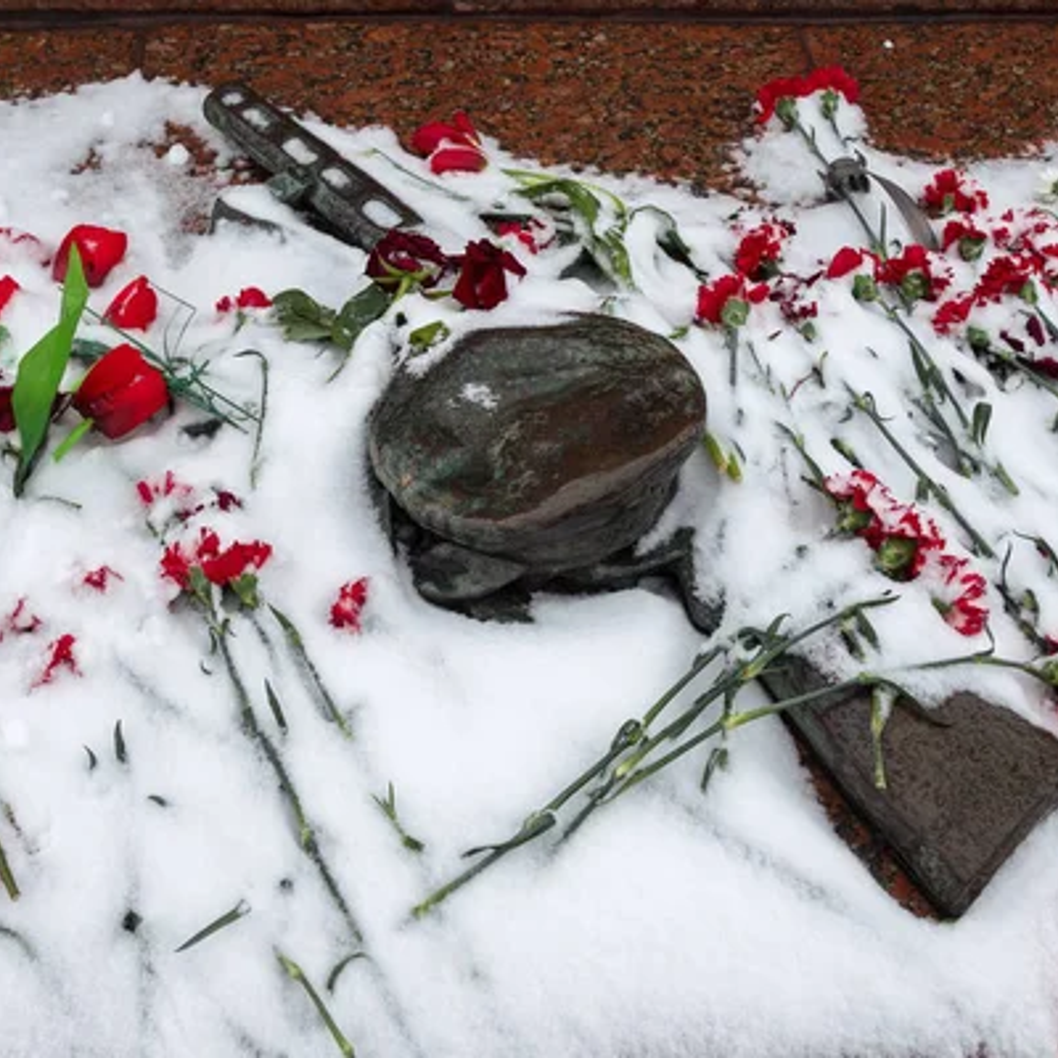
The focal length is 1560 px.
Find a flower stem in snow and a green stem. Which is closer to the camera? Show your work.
Flower stem in snow: at (273, 763), depth ≈ 90.1 cm
Green stem: at (924, 477), depth ≈ 100.2 cm
Compare the depths: 90.1 < 100.2
Closer to the camera: flower stem in snow
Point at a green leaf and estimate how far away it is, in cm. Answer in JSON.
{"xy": [46, 374], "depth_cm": 98.1}
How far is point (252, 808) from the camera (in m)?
0.890
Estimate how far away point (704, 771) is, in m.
0.905
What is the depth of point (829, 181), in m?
1.230
